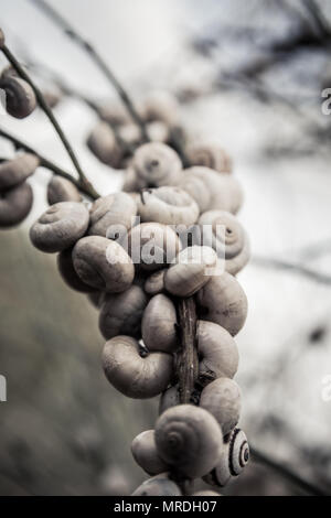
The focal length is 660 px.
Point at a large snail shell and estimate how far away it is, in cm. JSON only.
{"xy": [189, 440], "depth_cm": 13.7}
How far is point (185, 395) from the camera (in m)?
0.15
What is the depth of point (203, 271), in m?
0.16
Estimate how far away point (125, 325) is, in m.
0.17
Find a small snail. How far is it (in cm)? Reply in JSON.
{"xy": [136, 368], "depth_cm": 15.6}
